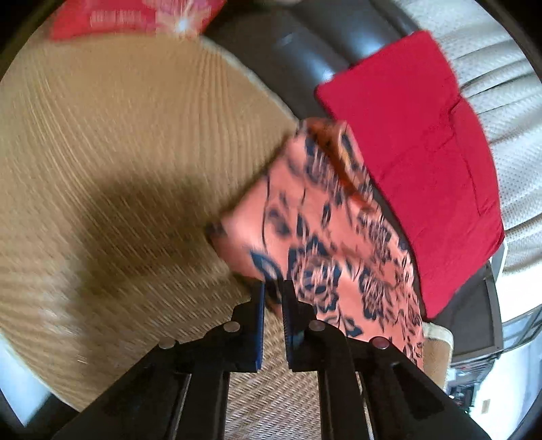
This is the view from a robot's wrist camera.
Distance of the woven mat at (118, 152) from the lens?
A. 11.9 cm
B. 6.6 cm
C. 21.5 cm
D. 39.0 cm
A

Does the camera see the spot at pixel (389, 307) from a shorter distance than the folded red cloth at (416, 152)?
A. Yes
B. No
A

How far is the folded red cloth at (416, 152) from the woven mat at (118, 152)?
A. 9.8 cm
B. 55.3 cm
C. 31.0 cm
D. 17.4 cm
B

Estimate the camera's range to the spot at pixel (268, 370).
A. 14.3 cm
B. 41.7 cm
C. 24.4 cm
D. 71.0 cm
A

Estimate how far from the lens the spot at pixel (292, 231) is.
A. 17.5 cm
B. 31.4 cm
A

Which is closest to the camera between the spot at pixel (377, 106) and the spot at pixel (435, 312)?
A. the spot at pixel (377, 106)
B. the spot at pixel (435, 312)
A

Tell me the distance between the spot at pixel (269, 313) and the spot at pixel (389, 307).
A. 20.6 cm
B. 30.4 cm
A

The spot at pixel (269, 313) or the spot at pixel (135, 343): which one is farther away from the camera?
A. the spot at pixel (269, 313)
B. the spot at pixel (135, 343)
A

